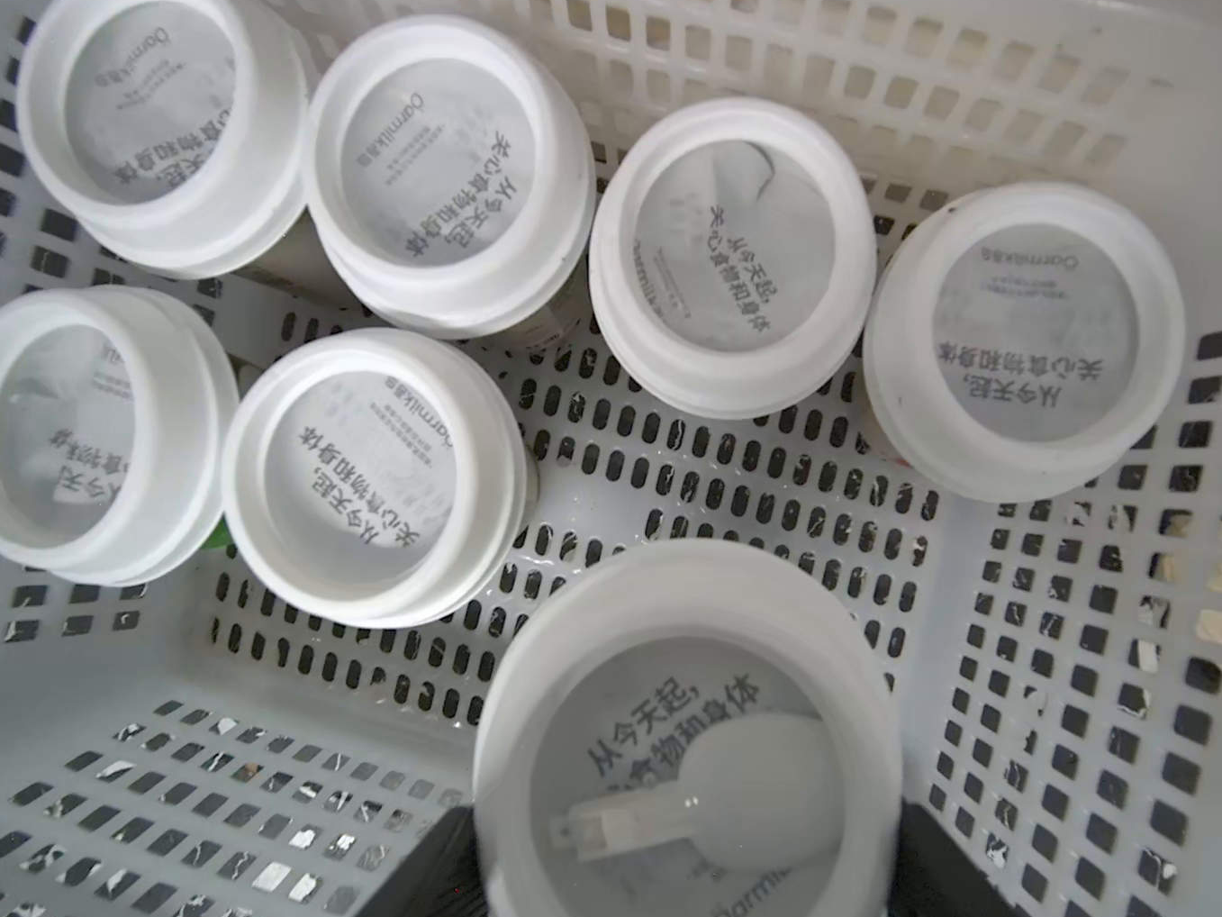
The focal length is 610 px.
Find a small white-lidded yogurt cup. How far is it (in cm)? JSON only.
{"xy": [92, 395], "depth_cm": 15.7}
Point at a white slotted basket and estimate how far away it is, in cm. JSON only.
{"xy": [128, 759], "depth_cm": 18.6}
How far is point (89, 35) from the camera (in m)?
0.16
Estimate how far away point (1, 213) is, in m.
0.17
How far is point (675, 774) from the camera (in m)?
0.08
